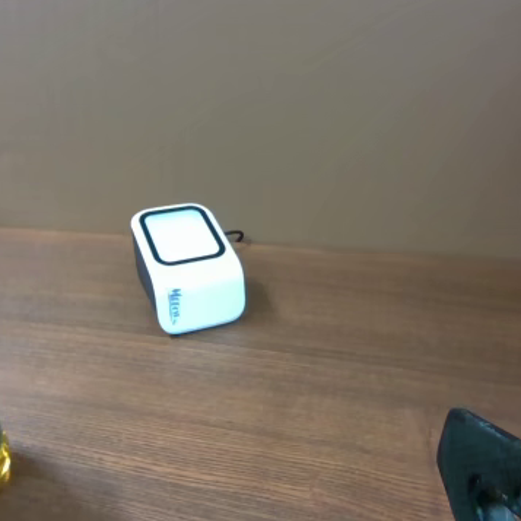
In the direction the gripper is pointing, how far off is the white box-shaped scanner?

33.0 centimetres

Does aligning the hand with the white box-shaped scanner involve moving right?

no

